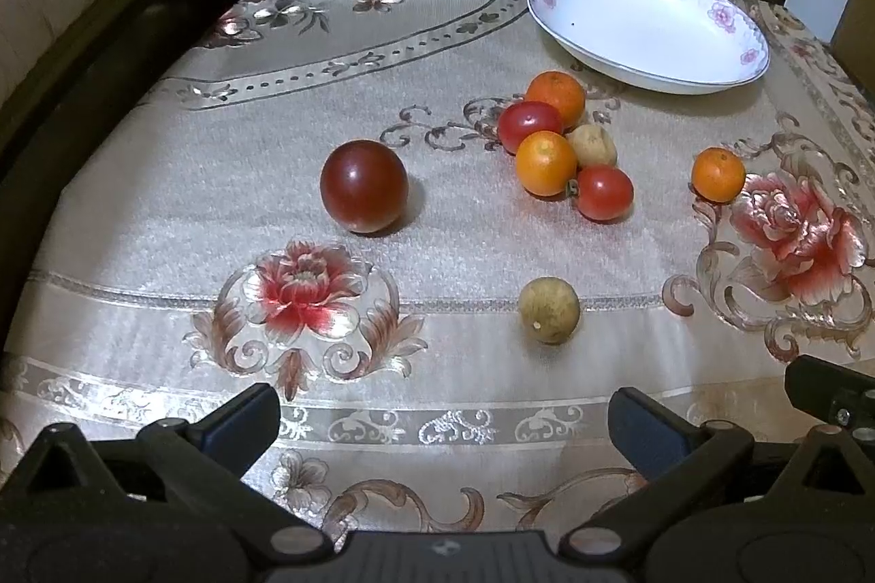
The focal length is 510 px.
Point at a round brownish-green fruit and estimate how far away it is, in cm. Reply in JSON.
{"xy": [548, 305], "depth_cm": 19.5}
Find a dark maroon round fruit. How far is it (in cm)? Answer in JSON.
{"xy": [363, 179], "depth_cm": 21.6}
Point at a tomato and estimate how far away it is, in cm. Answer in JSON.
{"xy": [526, 118], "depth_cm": 25.4}
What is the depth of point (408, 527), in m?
0.165
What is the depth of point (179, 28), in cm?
34.0
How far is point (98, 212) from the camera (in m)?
0.231
